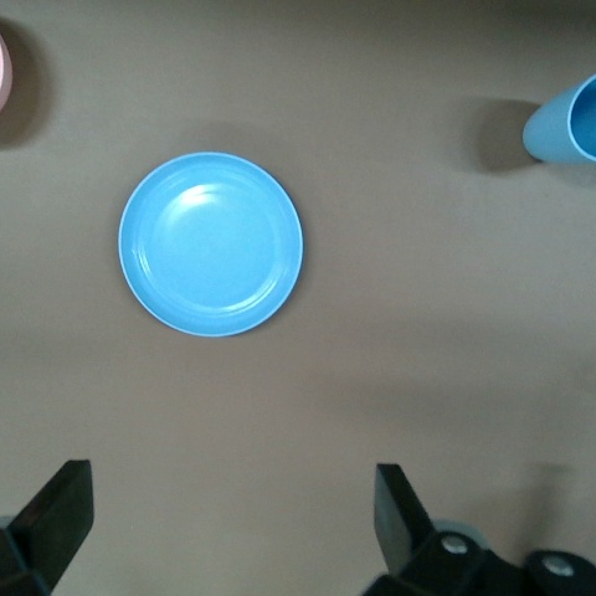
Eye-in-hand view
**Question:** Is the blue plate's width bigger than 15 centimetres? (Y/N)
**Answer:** Y

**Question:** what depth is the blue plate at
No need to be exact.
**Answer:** approx. 53 centimetres

